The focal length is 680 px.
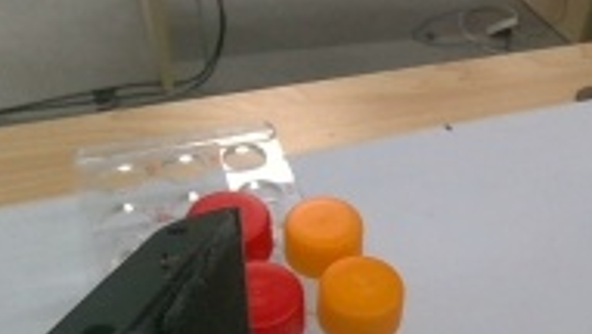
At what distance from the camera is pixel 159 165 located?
0.28m

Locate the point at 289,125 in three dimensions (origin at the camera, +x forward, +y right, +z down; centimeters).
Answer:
(45.6, -0.2, -2.7)

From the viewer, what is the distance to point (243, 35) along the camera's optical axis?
6.268 ft

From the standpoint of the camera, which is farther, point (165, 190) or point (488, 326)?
point (488, 326)

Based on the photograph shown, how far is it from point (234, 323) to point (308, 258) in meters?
0.08

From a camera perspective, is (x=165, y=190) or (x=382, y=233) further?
(x=382, y=233)

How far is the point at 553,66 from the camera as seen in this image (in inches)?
20.51

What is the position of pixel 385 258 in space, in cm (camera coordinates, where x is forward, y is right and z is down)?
(33.0, 4.5, 4.5)

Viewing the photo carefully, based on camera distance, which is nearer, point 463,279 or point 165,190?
point 165,190

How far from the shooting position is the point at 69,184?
16.12 inches

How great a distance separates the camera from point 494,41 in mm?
1920

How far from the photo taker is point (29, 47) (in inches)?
72.68

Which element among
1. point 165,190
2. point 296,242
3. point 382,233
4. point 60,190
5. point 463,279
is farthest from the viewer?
point 60,190

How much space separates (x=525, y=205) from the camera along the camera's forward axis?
36.0 centimetres

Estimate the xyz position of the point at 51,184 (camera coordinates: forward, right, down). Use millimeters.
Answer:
(410, -134, 11)

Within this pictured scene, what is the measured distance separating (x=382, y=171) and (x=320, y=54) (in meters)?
1.49

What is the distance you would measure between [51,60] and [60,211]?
154.2cm

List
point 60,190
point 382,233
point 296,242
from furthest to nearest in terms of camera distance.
point 60,190, point 382,233, point 296,242

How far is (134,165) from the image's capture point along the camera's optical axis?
0.910 feet

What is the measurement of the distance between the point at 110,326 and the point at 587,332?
0.28 m

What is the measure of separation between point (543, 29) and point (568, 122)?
171.4 centimetres

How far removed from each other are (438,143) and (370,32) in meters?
1.58

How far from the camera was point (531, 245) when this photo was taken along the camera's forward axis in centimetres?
33.5
